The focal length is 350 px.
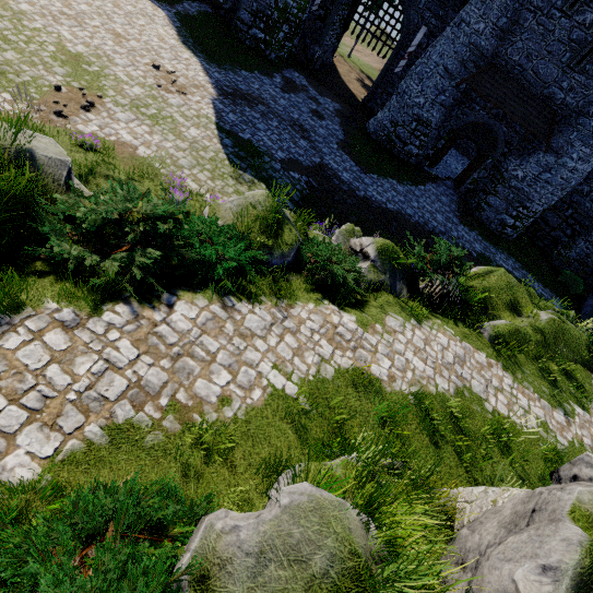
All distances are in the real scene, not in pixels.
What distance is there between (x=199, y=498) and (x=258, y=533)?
114 centimetres

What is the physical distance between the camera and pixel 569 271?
2204cm

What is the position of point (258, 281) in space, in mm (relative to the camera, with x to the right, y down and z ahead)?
(-801, -329, 7298)

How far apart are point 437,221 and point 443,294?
9897mm

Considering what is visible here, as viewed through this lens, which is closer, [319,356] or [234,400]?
[234,400]

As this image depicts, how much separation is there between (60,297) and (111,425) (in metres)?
2.08

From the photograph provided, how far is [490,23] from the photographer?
57.1ft

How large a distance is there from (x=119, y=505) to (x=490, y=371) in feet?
30.9

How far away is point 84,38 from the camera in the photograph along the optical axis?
45.6 ft

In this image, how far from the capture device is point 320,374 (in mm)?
7073

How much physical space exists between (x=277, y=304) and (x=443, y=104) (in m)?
19.3

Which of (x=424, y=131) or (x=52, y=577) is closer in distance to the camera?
(x=52, y=577)

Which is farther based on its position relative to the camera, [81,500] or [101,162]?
[101,162]

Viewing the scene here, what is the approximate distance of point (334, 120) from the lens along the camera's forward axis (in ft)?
70.1

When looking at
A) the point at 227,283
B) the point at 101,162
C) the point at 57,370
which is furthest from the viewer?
the point at 101,162

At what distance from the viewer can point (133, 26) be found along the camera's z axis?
16.3 metres

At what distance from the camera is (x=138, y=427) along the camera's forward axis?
4.80 meters

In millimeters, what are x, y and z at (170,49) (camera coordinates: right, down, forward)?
(-6146, -12085, 16626)

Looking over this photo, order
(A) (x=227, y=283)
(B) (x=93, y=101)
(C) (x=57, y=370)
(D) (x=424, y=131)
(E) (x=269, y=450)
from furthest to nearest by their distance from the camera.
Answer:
1. (D) (x=424, y=131)
2. (B) (x=93, y=101)
3. (A) (x=227, y=283)
4. (E) (x=269, y=450)
5. (C) (x=57, y=370)

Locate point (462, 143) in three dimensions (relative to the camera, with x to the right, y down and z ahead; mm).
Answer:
(13709, -12662, 28492)

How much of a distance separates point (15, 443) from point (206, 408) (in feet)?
7.59

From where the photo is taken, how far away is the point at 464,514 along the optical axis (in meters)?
5.79

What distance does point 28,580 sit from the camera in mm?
3037
